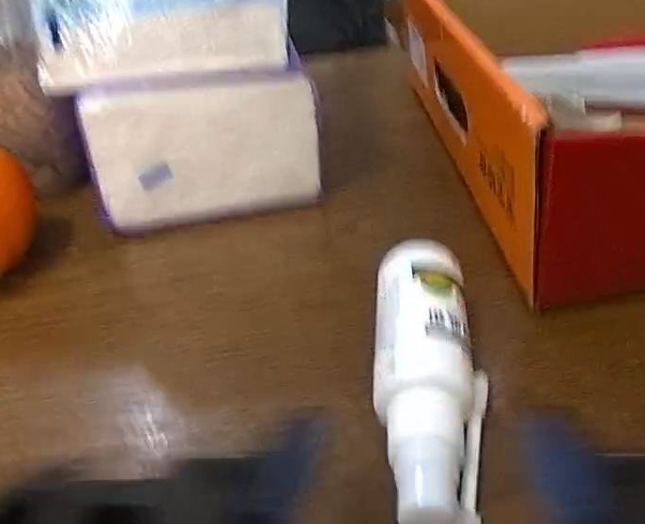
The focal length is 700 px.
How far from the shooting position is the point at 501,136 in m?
0.233

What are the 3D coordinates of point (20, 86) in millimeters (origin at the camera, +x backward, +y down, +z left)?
(-308, -82, 147)

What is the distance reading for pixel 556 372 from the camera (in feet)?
0.710

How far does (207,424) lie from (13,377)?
0.083 m

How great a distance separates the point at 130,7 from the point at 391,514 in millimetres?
204

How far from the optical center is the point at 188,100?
0.279m

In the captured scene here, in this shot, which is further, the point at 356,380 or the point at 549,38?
the point at 549,38

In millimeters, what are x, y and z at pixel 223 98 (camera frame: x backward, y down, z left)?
(-282, -67, 41)

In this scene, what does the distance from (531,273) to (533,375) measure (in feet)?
0.116

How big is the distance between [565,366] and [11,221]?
228 mm

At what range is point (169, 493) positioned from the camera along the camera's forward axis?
3.61 inches

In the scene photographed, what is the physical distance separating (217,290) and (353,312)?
56 mm

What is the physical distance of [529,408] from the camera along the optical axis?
20.4 centimetres

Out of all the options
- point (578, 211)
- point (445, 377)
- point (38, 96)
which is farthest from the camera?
point (38, 96)

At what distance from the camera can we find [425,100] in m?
0.379

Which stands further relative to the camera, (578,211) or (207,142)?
(207,142)

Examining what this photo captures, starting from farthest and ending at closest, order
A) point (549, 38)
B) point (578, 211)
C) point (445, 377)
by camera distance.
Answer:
point (549, 38) → point (578, 211) → point (445, 377)

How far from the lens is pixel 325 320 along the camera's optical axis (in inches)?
9.89

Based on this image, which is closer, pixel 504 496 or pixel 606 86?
pixel 504 496

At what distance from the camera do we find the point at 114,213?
11.96 inches

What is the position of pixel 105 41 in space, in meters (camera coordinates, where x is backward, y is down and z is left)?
(-0.261, -0.086, 0.088)

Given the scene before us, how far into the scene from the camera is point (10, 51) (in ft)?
0.971

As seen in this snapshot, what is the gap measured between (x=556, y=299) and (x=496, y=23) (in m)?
0.232
